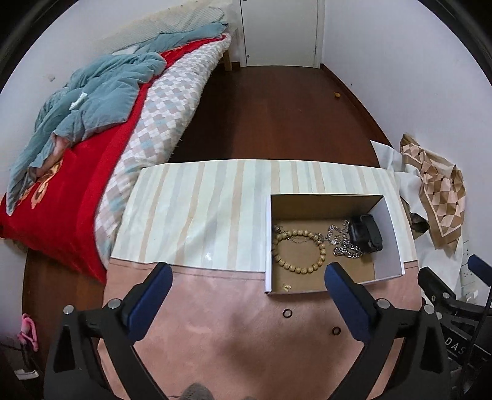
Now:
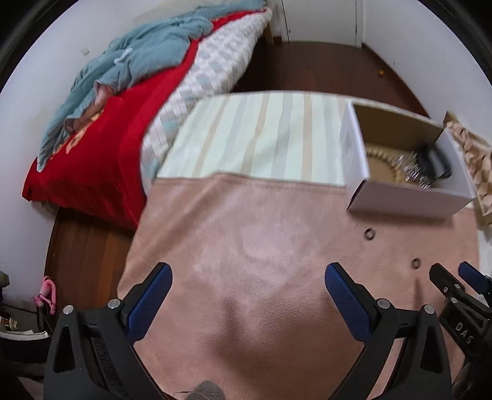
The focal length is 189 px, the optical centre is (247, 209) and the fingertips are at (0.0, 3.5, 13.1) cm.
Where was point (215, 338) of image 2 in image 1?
[173, 386]
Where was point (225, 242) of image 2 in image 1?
[170, 320]
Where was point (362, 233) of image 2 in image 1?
[280, 313]
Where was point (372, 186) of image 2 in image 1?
[276, 293]
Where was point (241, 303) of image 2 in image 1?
[188, 364]
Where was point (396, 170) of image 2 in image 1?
[321, 248]
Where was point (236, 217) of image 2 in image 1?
[176, 301]
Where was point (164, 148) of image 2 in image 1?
[114, 227]
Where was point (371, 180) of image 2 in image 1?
[272, 293]
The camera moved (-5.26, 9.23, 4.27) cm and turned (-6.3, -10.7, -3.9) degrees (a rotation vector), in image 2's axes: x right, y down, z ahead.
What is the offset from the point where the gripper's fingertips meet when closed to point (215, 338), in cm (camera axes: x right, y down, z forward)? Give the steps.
Match in image 1: (173, 386)
Lens distortion: too large to triangulate
Depth by eye ≈ 17.2 cm
Right of the camera ≈ -3.6 cm
Down from the camera ≈ 14.4 cm
Offset = (right, down, depth) − fingertips = (-3.6, 14.4, 17.2) − (0.0, 3.5, 13.1) = (-3.6, 10.9, 4.1) cm
Is that point where the fingertips would close? no
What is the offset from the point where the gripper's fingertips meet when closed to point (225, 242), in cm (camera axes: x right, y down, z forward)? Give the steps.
Match in image 1: (170, 320)
Lens distortion: too large to triangulate
Depth by eye ≈ 21.6 cm
Right of the camera = (x − centre x) × depth / focal length = (225 − 247) × 21.6 / 189 = -2.5 cm
Down from the camera = (y − centre y) × depth / focal length = (242 − 209) × 21.6 / 189 = 3.8 cm
Offset = (right, down, depth) − fingertips = (-2.5, 3.8, 21.6) − (0.0, 3.5, 13.1) = (-2.5, 0.3, 8.5) cm
Is that point where the fingertips would close? no
